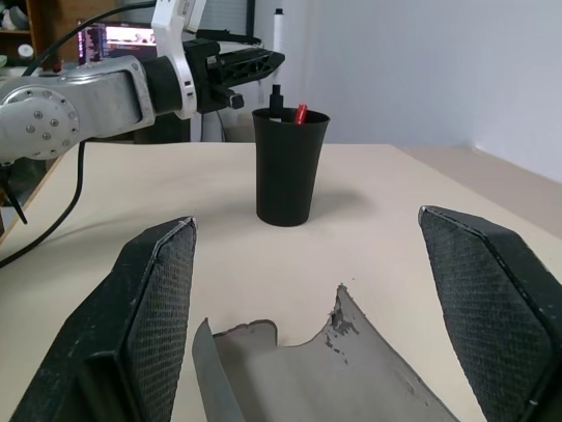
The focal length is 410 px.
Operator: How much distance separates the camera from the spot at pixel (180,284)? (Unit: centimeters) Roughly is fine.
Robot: 8 cm
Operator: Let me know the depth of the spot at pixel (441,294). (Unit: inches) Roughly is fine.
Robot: 4 in
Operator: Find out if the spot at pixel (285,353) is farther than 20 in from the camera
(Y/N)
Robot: N
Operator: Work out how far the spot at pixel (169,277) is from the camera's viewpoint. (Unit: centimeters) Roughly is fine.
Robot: 8 cm
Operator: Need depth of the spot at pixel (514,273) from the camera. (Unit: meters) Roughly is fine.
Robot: 0.07 m
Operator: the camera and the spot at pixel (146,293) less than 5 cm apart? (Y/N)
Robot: N
